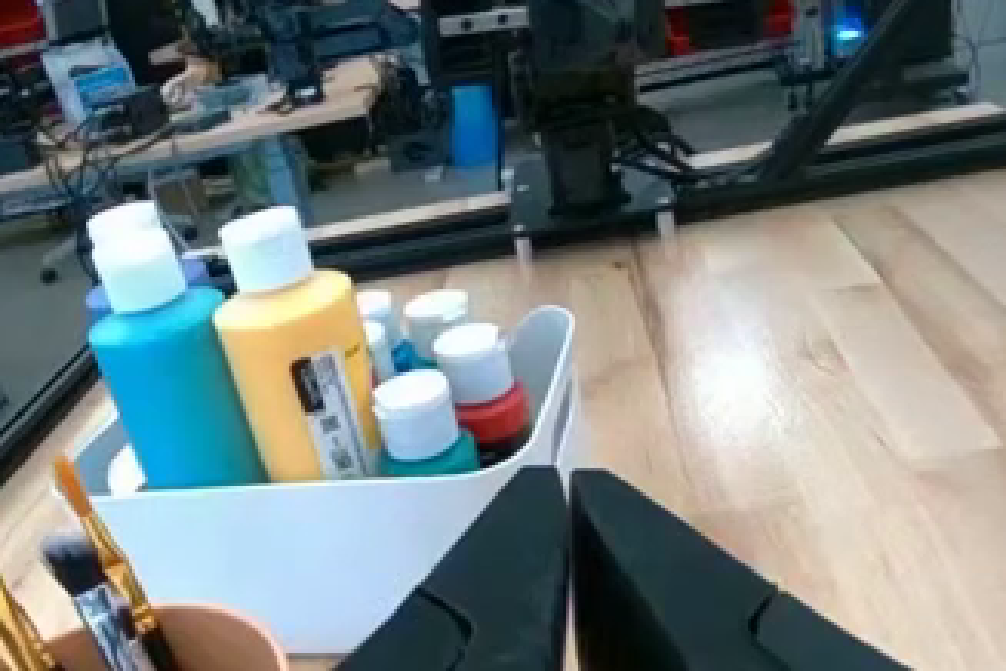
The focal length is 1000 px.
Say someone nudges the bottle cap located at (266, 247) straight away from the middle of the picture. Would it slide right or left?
left
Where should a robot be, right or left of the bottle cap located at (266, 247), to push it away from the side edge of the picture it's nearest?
left
